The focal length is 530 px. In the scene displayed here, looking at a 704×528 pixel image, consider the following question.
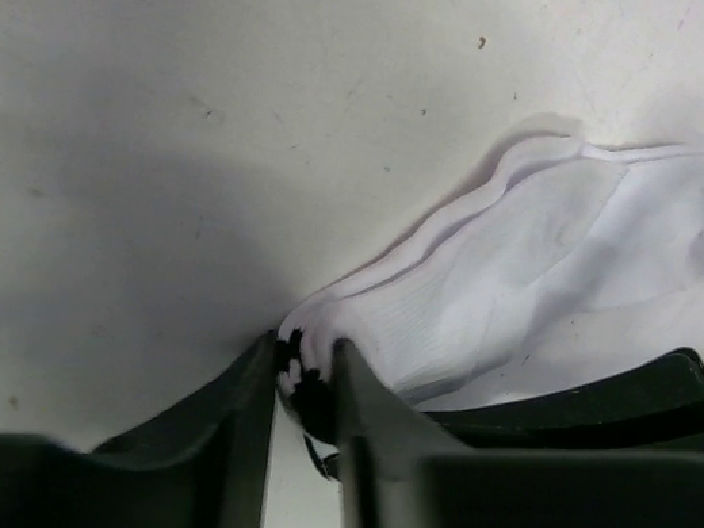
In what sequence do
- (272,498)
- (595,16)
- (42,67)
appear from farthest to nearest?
(272,498) > (595,16) > (42,67)

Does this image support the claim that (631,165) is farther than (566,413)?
Yes

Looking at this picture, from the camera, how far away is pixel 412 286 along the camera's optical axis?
16.8cm

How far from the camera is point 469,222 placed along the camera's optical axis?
0.172 meters

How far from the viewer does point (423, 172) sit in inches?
6.01

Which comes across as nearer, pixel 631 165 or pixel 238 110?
pixel 238 110

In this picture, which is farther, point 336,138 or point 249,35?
point 336,138

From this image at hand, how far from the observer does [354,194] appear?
0.141 m

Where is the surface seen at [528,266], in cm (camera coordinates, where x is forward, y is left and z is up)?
(20.6, -6.7, -0.1)

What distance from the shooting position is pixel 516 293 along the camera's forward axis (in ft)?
0.706

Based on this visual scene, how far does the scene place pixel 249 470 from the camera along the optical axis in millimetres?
110

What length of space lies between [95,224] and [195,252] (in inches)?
0.94

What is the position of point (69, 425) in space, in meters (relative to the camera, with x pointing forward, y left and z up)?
(0.125, 0.070, -0.040)

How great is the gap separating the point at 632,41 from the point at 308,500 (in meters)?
0.204

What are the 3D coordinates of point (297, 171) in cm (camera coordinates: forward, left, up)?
(12.7, 1.3, 2.2)

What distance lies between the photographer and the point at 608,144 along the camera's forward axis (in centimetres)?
20.2

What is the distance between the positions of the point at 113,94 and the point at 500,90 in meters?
0.105

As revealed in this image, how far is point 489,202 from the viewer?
0.568ft

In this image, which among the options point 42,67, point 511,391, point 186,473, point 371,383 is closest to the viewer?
point 186,473

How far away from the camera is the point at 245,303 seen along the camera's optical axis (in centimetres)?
13.8

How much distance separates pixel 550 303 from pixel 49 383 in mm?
204

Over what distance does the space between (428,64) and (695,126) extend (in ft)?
0.544

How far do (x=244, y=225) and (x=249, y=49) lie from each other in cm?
4.0
